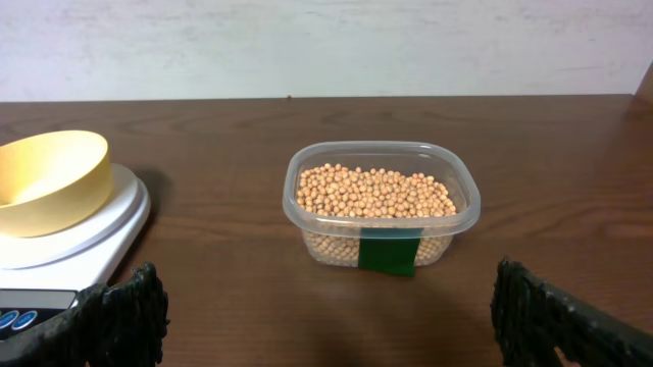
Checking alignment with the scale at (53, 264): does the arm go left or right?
That's left.

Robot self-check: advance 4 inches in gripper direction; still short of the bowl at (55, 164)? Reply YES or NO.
YES

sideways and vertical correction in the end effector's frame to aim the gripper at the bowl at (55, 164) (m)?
Shift 0.270 metres left and 0.050 metres down.

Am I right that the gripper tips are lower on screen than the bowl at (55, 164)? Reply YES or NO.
YES.

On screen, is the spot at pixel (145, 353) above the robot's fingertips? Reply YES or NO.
NO.

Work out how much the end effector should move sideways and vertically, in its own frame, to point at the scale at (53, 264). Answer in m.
Shift 0.232 metres left and 0.110 metres down.

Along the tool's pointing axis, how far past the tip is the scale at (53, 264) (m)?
About 0.153 metres along the axis.

